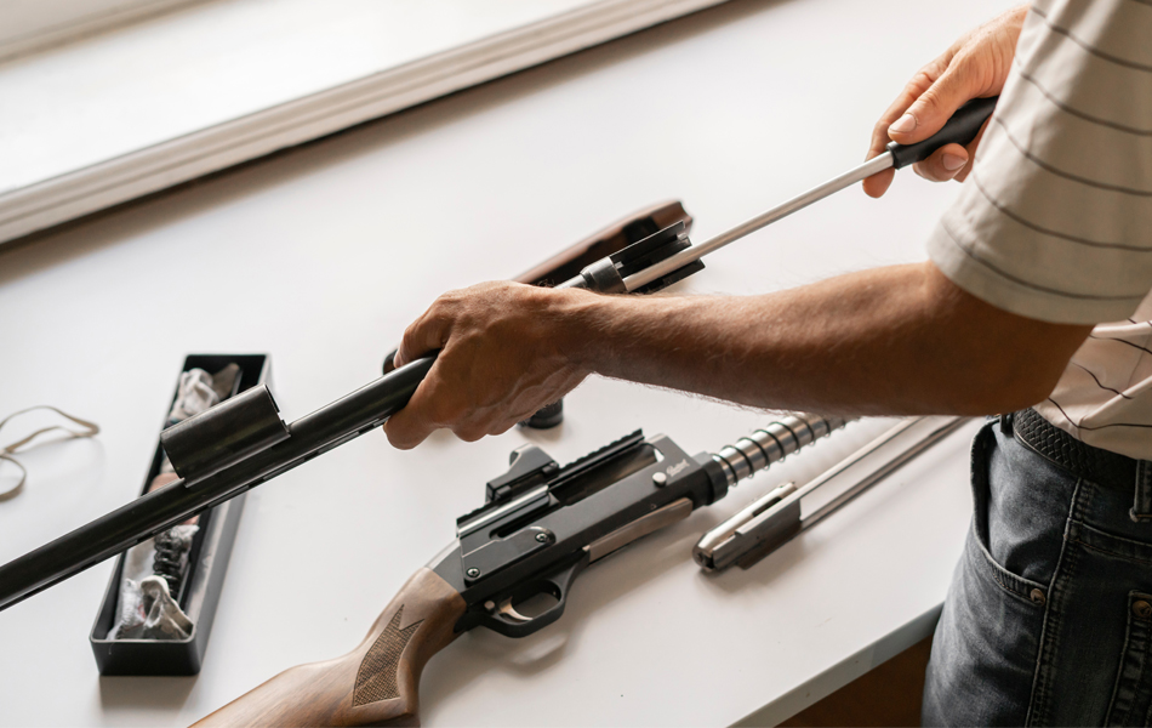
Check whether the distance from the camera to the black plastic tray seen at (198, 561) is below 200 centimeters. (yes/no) Yes
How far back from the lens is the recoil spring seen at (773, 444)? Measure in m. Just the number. 0.957
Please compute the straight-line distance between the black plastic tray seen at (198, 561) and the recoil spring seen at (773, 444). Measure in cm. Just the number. 43.7
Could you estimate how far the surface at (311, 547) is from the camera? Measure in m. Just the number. 0.950
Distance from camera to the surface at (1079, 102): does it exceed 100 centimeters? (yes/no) No
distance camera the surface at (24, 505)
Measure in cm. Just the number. 100.6
